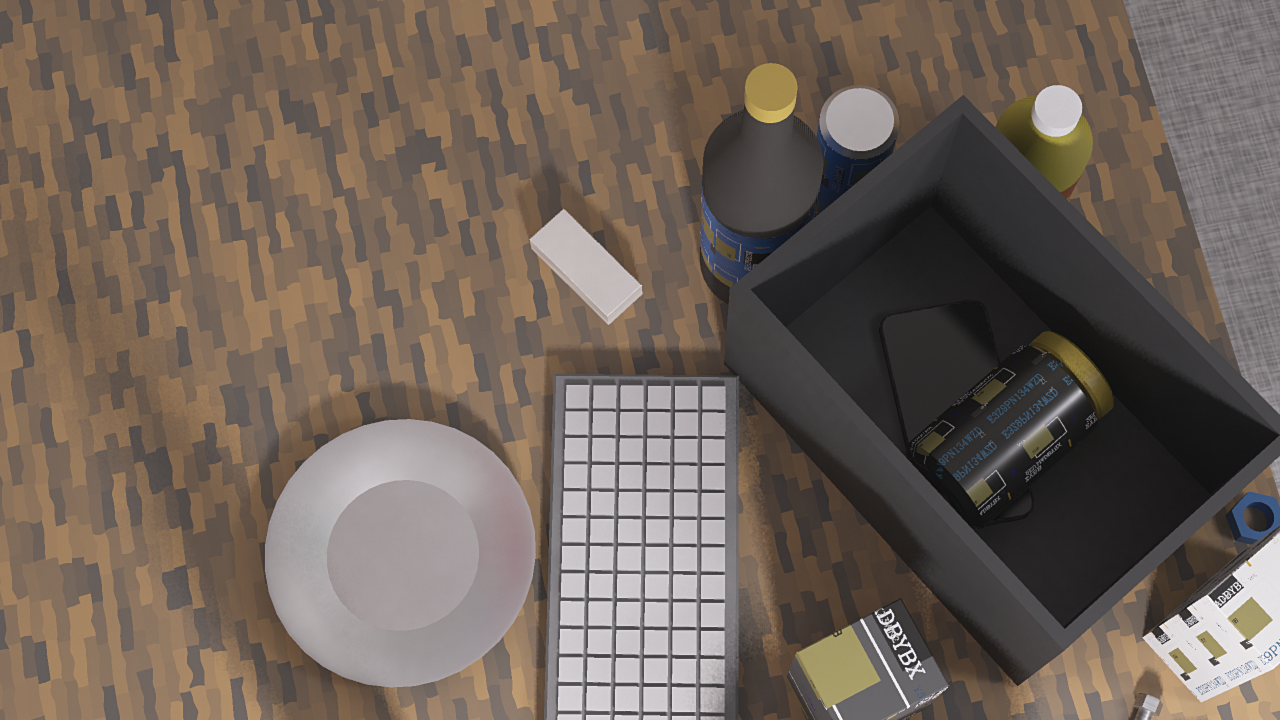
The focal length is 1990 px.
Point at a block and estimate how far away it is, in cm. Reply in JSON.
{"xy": [586, 266], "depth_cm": 140.9}
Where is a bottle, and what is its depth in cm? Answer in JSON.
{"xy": [756, 180], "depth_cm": 121.7}
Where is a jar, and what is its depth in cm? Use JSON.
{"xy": [1011, 427], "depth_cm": 130.3}
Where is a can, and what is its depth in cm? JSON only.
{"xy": [853, 138], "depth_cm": 131.2}
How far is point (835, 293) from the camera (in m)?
1.420
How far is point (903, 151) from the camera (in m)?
1.270
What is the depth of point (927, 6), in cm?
148.5
